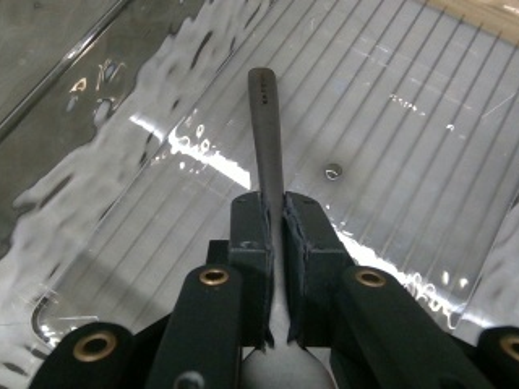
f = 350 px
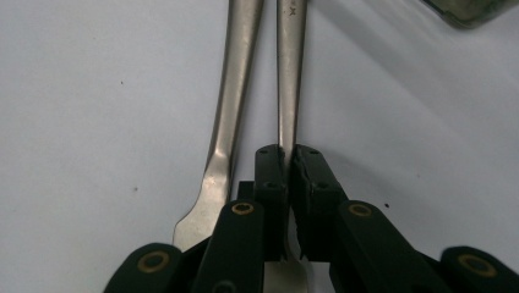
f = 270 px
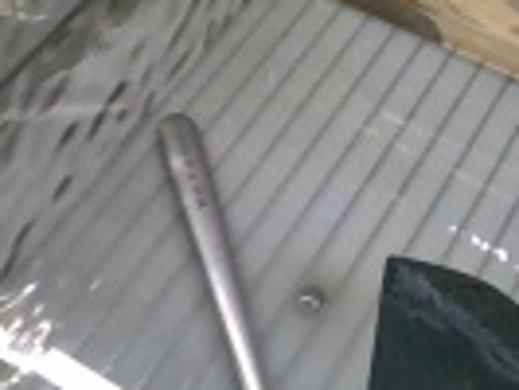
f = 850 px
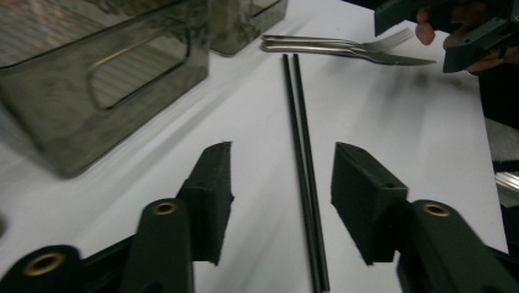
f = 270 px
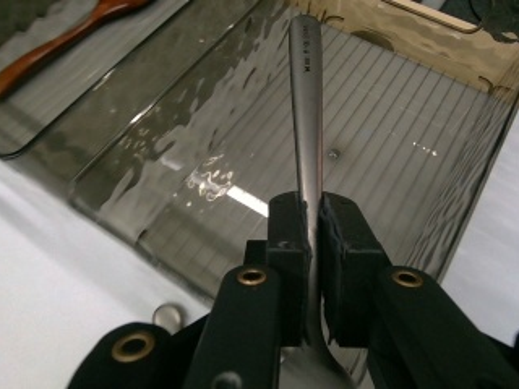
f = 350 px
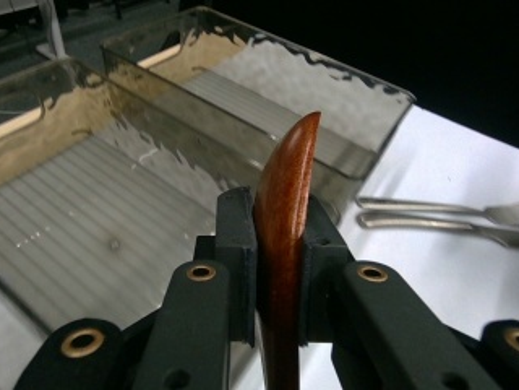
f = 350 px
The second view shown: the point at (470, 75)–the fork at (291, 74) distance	0.073 m
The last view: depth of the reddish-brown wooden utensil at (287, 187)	0.085 m
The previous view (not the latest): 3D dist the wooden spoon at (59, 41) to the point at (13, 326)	0.224 m
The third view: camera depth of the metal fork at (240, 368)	0.230 m
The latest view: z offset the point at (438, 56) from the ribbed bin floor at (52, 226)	0.455 m
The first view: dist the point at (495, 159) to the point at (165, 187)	0.152 m
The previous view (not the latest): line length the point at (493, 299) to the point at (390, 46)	0.204 m
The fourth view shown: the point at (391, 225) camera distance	0.072 m
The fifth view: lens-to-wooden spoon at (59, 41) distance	0.298 m
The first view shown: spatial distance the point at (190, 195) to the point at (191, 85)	0.051 m
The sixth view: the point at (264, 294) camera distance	0.083 m
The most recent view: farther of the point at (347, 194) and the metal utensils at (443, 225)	the metal utensils at (443, 225)
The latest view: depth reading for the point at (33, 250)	0.244 m
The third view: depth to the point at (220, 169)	0.270 m
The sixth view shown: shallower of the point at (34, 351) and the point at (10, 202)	the point at (34, 351)
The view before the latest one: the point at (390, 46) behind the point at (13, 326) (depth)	0.073 m
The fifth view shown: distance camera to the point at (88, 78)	0.289 m
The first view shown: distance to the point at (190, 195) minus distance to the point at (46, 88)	0.054 m
